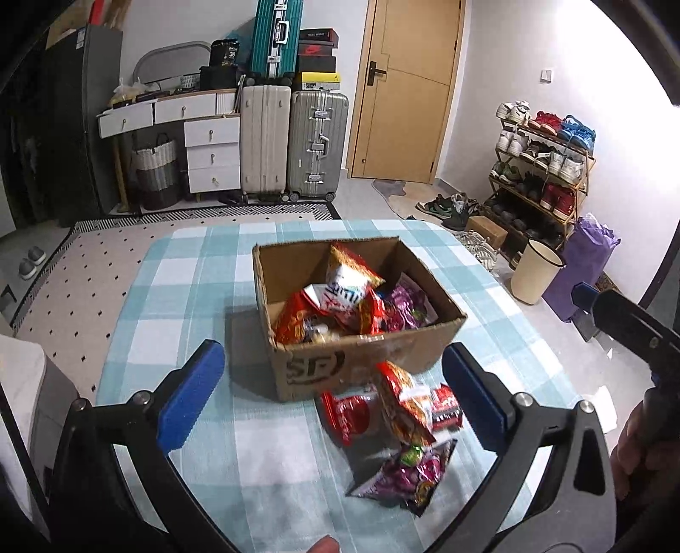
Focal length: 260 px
<question>Check which of the purple pack seen at <407, 472> and the table seen at <178, 306> is farther from the camera.</question>
<answer>the table</answer>
<question>Check which of point <183, 381> and the bin seen at <535, 277> is farther from the camera.</question>
<answer>the bin seen at <535, 277></answer>
<question>Check which of the red pack seen at <347, 410> and point <401, 423> is farther from the camera.</question>
<answer>the red pack seen at <347, 410></answer>
<question>Check which of the brown cardboard box seen at <365, 363> and the door seen at <407, 89> is farther from the camera.</question>
<answer>the door</answer>
<question>Check which of the shoe rack seen at <540, 169> and point <271, 235> is farther from the camera.</question>
<answer>the shoe rack seen at <540, 169></answer>
<question>Check which of point <126, 147> and point <156, 314> is farther from the camera.</question>
<answer>point <126, 147></answer>
<question>So how far away from us is point <387, 206> in this picture?</question>
<answer>1847mm</answer>
<question>Give me the range from the camera to point <205, 126>.</question>
<answer>1251mm</answer>
